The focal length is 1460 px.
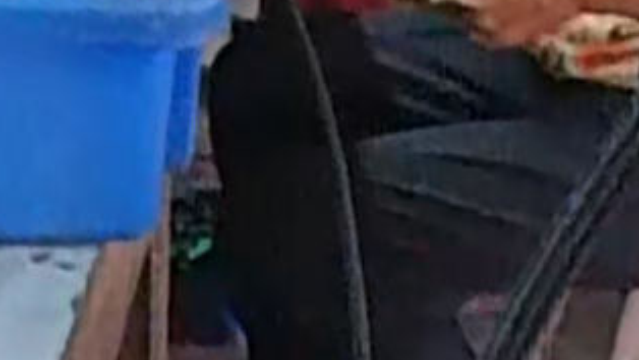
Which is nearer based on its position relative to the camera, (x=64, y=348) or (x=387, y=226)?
(x=64, y=348)

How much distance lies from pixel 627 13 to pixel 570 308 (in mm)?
212

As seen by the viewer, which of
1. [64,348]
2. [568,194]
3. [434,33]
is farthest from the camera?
[434,33]

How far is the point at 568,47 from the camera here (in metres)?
1.064

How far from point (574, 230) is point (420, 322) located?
0.141 metres

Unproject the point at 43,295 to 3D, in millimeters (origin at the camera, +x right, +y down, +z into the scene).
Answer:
(-73, 31, 384)

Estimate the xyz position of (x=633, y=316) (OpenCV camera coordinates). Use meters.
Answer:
(0.206, 0.090, 0.977)

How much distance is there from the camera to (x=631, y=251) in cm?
100.4

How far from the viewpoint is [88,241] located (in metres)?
0.406

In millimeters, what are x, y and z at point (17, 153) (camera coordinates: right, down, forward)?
(-81, -7, 389)

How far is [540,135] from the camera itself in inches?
39.30

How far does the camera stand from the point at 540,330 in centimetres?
106.8

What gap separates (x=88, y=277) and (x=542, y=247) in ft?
2.158

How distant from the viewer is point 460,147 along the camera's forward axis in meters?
0.985

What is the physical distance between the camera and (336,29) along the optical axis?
4.028 feet

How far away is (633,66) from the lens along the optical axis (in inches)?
41.24

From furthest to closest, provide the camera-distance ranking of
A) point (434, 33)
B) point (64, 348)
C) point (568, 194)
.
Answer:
point (434, 33) > point (568, 194) > point (64, 348)

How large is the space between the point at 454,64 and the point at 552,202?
0.955 ft

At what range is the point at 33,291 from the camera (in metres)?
0.386

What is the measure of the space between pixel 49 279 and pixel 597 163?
2.116 ft

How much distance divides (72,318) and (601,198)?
2.156 feet

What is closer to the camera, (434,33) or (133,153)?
(133,153)

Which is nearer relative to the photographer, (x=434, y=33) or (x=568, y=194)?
(x=568, y=194)
